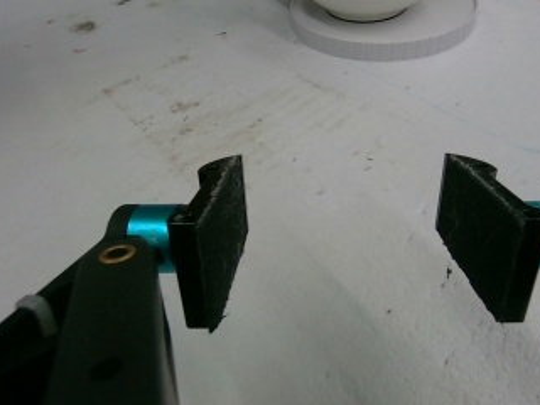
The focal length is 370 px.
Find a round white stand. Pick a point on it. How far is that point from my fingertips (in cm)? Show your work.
Where the fingertips would meet: pixel (342, 223), depth ≈ 11.2 cm
Round white stand: pixel (434, 26), depth ≈ 29.4 cm
Ahead = object depth − fingertip depth = 29.4 − 11.2 = 18.2 cm
Right of the fingertips ≈ 8.9 cm
Down from the fingertips ≈ -14.8 cm
Total distance = √(ahead² + right² + down²) = √(18.2² + 8.9² + (-14.8)²) = 25.1 cm
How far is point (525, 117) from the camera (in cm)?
23.2
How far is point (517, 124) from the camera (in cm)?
22.9
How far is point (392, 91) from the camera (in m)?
0.261
